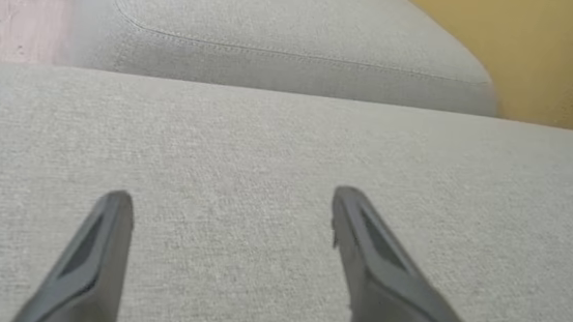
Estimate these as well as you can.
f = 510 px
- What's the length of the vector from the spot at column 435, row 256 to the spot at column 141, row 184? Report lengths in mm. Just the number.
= 151
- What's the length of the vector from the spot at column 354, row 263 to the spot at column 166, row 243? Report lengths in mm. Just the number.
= 140
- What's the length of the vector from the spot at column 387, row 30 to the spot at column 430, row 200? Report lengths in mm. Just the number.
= 443
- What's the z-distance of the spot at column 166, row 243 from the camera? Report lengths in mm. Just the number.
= 215
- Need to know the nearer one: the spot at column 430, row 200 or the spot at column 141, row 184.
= spot at column 141, row 184
